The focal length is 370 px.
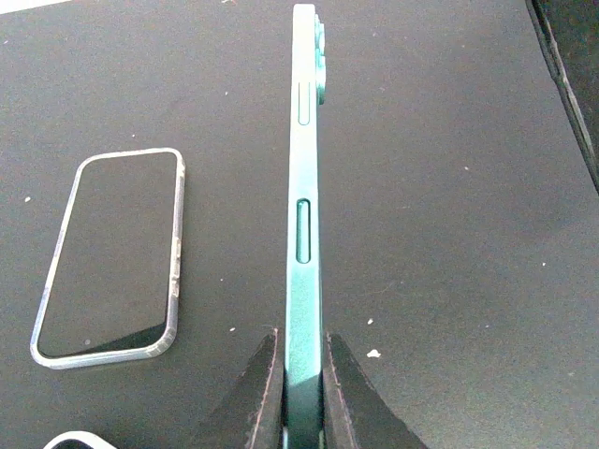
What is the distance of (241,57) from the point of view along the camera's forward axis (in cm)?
34.9

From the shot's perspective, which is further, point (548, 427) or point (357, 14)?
point (357, 14)

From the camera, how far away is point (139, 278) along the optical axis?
218mm

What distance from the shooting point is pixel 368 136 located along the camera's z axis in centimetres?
28.8

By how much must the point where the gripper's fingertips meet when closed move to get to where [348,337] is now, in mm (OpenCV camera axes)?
(26, 28, 109)

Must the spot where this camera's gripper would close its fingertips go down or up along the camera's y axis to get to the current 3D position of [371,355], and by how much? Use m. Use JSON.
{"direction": "down", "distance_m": 0.037}

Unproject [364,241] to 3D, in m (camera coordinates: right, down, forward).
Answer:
(0.041, 0.009, 0.237)

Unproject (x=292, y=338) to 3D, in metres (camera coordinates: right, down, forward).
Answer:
(-0.002, 0.024, 0.079)

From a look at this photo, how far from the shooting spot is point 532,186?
0.258m

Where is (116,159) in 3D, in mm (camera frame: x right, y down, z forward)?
(-136, -50, 270)

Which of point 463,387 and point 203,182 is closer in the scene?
point 463,387

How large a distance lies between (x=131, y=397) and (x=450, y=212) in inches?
8.72

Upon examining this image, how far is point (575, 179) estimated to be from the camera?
26.0 cm

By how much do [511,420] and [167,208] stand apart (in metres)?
0.232

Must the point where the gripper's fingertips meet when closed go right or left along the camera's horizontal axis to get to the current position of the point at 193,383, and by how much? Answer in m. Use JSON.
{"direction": "left", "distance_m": 0.058}

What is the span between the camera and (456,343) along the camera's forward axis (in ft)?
0.660

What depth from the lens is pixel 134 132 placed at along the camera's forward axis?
297 millimetres

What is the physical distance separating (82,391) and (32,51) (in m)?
0.348

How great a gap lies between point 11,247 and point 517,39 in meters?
0.462

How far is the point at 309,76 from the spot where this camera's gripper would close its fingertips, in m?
0.080

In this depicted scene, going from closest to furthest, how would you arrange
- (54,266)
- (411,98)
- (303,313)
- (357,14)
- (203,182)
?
(303,313)
(54,266)
(203,182)
(411,98)
(357,14)

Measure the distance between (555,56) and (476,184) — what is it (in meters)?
0.094

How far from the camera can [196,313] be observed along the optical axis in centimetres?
21.4

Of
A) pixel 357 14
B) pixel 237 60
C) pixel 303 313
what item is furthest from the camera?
pixel 357 14

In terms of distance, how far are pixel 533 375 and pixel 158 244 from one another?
22.6 cm

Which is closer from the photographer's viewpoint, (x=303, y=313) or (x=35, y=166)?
(x=303, y=313)

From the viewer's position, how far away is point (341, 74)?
33.1 cm
